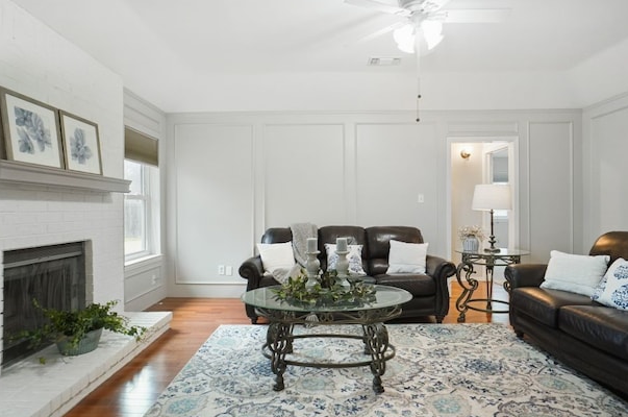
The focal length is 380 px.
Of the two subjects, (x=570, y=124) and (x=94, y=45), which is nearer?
(x=94, y=45)

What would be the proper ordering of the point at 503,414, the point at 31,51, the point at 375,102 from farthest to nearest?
the point at 375,102
the point at 31,51
the point at 503,414

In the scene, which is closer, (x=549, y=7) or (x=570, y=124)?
(x=549, y=7)

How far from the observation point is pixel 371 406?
85.5 inches

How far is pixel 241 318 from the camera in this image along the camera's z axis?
3947 millimetres

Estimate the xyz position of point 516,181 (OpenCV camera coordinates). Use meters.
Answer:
(2.59, -0.34, 4.92)

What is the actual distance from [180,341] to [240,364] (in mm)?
805

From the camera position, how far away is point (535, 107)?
482 centimetres

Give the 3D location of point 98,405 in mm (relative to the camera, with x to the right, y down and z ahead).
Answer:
(-1277, 1163, 2211)

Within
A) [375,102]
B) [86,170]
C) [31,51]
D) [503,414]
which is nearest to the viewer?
[503,414]

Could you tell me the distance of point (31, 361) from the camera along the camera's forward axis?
96.4 inches

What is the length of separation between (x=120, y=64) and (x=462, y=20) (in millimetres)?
2872

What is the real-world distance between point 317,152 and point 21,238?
3279 mm

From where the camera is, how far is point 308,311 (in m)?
2.37

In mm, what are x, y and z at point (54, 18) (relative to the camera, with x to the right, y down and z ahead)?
(-1770, -1296, 2575)

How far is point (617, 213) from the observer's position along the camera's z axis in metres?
4.36

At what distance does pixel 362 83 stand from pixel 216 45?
1.75 meters

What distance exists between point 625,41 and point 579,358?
9.77 feet

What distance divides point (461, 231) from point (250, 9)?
3111mm

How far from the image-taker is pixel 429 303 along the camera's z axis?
3695 mm

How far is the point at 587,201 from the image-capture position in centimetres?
482

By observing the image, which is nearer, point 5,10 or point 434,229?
point 5,10

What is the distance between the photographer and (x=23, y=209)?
7.79ft
